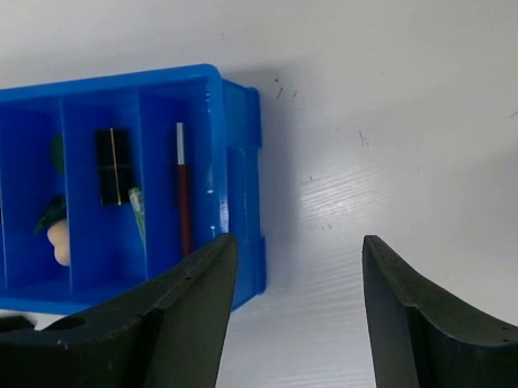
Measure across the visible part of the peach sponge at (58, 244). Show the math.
True size ≈ 4.2 cm
Edge pixels: (57, 222), (60, 265)
Size in pixels = √((60 − 57)² + (265 − 222)²) = 43 px
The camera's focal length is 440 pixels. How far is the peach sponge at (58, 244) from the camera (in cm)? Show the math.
Depth = focal length × true size / size in pixels = 440 × 4.2 / 43 = 43.0 cm
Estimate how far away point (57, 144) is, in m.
0.46
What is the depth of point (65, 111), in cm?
39.6
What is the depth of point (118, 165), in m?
0.42
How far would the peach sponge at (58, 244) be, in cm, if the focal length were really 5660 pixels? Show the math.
Depth = focal length × true size / size in pixels = 5660 × 4.2 / 43 = 552.8 cm
